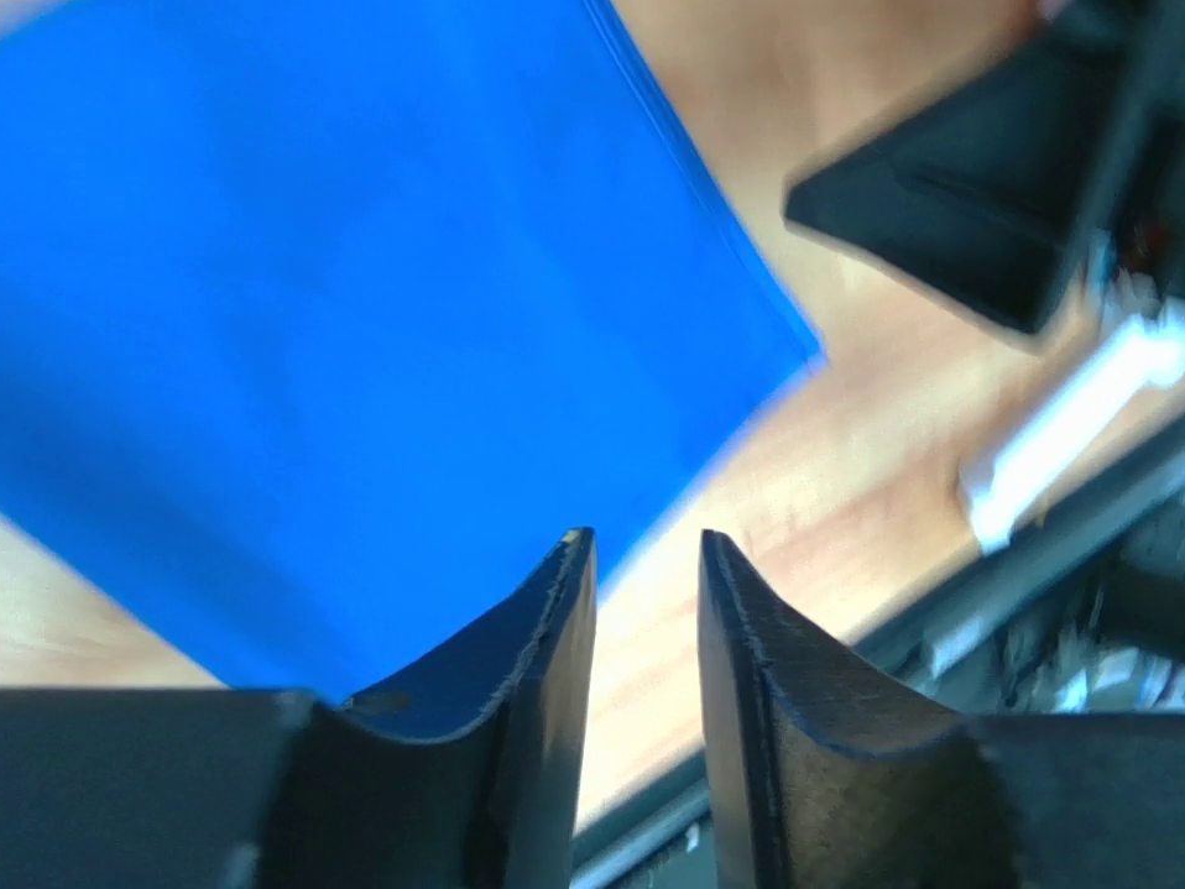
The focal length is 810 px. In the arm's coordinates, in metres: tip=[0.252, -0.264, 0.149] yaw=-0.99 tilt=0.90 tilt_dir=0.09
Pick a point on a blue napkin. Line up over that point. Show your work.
Blue napkin: pixel (323, 315)
Going straight down, the gripper lands at: (436, 464)
Gap right in the image: about -0.035 m
Gap up in the image: about 0.049 m
Image right, in the arm's axes = (cos(yaw), sin(yaw)) = (cos(-0.99), sin(-0.99)) = (0.549, -0.836)
Image up, in the arm's axes = (-sin(yaw), cos(yaw)) = (0.836, 0.549)
Move = gap right * image right + gap up * image up = -0.035 * (0.549, -0.836) + 0.049 * (0.836, 0.549) = (0.022, 0.056) m
Target = tip + move = (0.252, -0.264) + (0.022, 0.056) = (0.274, -0.208) m
Length of the move = sqrt(0.022^2 + 0.056^2) = 0.060 m
Already lined up (within 0.02 m)? 0.060 >= 0.02, so no
